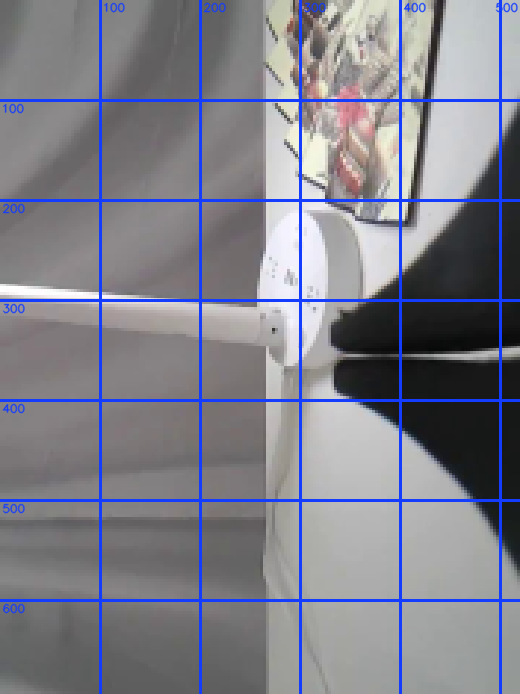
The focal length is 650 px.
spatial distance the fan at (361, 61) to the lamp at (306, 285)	0.19 metres.
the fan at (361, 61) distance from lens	0.56 metres.
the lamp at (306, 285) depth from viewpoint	0.57 metres.
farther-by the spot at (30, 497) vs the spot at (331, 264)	0.77 metres.
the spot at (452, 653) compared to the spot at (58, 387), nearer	The spot at (452, 653).
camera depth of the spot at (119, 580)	1.36 metres.
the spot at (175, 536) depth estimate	1.40 metres.
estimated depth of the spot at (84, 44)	1.51 metres.
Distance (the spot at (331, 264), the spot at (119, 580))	1.06 metres.
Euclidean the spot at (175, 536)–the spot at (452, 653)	1.03 metres.
